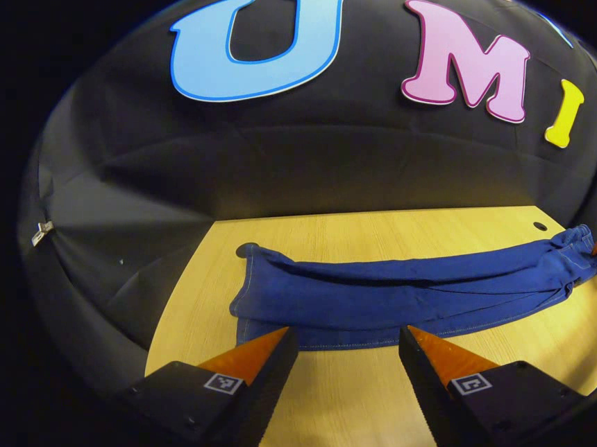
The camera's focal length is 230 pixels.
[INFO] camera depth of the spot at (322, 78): 0.293 metres
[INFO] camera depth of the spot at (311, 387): 0.207 metres
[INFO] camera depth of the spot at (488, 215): 0.463 metres
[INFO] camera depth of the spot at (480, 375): 0.048 metres
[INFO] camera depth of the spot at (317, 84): 0.301 metres
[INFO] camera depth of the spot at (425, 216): 0.500 metres
